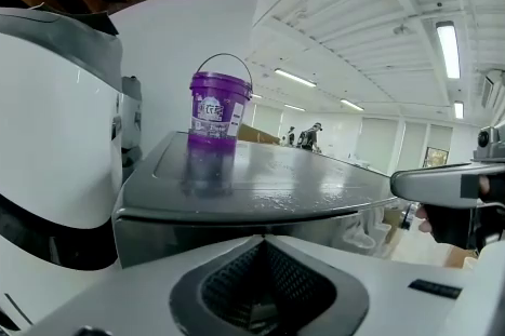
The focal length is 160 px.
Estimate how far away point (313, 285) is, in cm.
6.4
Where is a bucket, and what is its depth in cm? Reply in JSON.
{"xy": [221, 97], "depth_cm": 36.5}
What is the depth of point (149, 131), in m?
1.197
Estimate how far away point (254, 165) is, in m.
0.231
